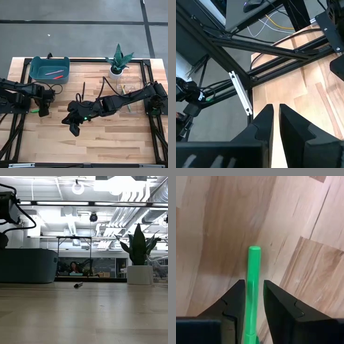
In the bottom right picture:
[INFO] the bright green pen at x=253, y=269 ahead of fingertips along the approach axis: 1.0 cm
